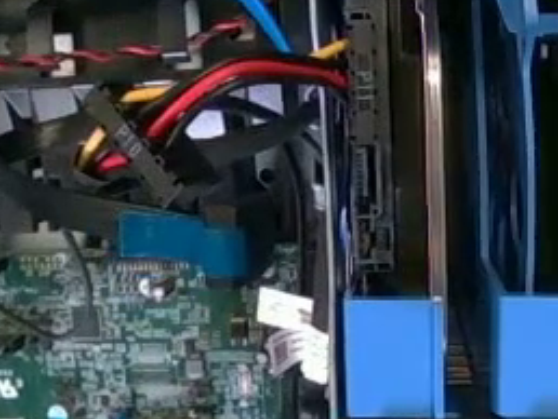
1. Any idea how far the spot at pixel <522, 392> is from the spot at pixel <511, 89>? Give it in inches. A rough figure will do.
3
2. Which is farther away in this picture, the spot at pixel <115, 303> or the spot at pixel <522, 392>?
spot at pixel <115, 303>
3. Which object has the greater depth, the spot at pixel <511, 89> or the spot at pixel <331, 80>?
spot at pixel <511, 89>
4. Camera-to-spot at pixel <74, 350> range? Give it in inches. A rough figure will do.
13
5. distance camera the spot at pixel <174, 111>
Give it in inches. A rough figure will do.
6
6. How much is the distance from the spot at pixel <74, 350> to the spot at pixel <174, 111>? Give it in inches. A rough figure will do.
9
